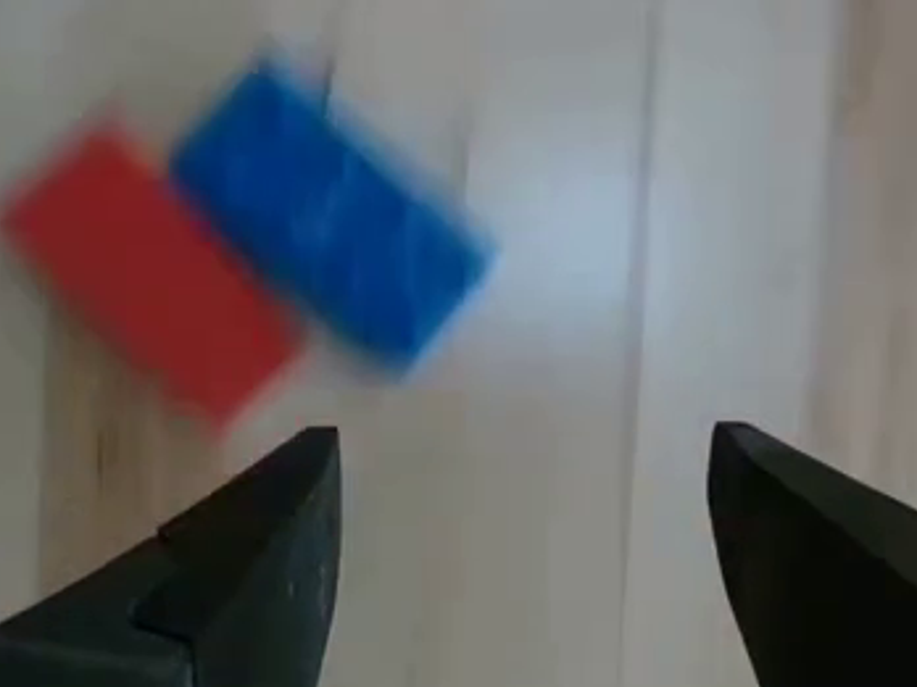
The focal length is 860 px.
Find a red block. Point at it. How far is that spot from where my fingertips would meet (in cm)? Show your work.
Where the fingertips would meet: at (519, 466), depth ≈ 10.9 cm
Red block: at (146, 309), depth ≈ 17.3 cm
Forward = object depth − fingertip depth = 17.3 − 10.9 = 6.4 cm
Right of the fingertips ≈ -6.9 cm
Down from the fingertips ≈ -2.1 cm
Distance = √(forward² + right² + down²) = √(6.4² + (-6.9)² + (-2.1)²) = 9.6 cm
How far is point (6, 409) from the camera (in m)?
0.185
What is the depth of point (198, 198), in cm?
17.0
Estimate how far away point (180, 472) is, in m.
0.189
